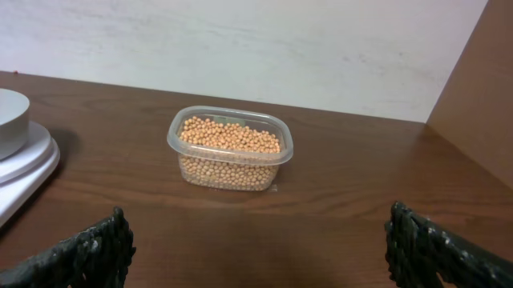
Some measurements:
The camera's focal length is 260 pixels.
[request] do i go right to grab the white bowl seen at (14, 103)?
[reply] no
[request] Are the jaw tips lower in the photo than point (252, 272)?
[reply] no
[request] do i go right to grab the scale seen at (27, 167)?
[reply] no
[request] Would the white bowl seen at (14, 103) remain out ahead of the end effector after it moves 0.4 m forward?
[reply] no
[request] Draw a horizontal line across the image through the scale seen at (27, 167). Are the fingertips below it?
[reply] yes
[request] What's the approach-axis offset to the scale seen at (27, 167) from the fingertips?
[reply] roughly 17.1 cm
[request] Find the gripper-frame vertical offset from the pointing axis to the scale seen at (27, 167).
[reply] down 7.1 cm
